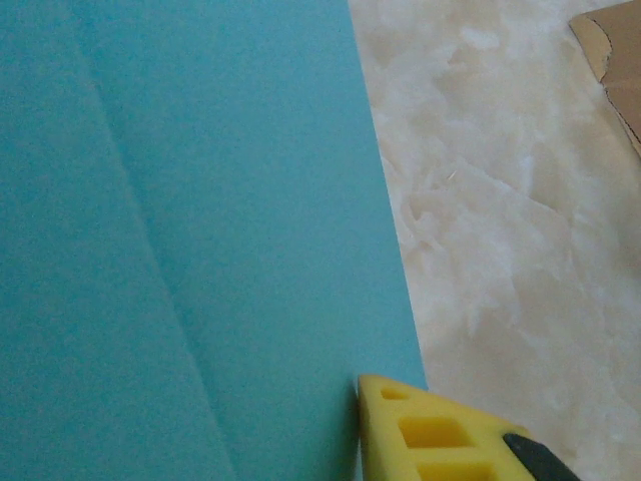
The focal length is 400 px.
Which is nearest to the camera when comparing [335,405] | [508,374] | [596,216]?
[335,405]

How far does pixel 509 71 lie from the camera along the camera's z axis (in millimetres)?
246

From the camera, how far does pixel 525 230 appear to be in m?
0.229

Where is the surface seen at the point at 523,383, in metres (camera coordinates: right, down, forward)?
(0.110, 0.075, 0.213)

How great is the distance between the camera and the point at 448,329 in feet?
0.692

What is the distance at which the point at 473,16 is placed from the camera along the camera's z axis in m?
0.248

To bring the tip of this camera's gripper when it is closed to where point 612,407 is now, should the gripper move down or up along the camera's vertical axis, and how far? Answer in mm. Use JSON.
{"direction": "down", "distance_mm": 56}

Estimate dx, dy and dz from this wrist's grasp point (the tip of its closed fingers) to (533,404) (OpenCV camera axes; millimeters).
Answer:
(115, 51, 119)

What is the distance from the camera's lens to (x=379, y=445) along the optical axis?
0.204 feet

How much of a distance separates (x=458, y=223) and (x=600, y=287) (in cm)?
9.6

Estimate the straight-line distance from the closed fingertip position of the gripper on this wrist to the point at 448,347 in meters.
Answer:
0.136

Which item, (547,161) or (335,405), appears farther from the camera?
(547,161)

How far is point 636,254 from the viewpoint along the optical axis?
9.39 inches

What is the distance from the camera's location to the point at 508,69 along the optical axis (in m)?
0.246

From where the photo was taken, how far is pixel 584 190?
0.787 ft

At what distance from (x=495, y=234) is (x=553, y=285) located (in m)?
0.045

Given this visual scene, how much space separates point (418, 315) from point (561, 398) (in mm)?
94

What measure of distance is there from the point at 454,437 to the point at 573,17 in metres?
0.304

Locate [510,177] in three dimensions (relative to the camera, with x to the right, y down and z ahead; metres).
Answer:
(0.113, -0.040, 0.233)

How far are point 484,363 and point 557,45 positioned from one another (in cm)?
21.0

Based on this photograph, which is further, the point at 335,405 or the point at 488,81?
the point at 488,81

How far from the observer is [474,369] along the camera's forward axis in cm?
21.0

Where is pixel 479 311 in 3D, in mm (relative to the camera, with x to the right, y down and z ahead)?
(87, 36, 216)

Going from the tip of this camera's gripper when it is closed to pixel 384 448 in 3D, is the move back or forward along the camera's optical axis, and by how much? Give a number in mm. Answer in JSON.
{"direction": "back", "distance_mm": 33}

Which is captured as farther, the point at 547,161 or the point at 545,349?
the point at 547,161

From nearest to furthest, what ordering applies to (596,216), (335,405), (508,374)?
1. (335,405)
2. (508,374)
3. (596,216)

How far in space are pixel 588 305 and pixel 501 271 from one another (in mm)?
58
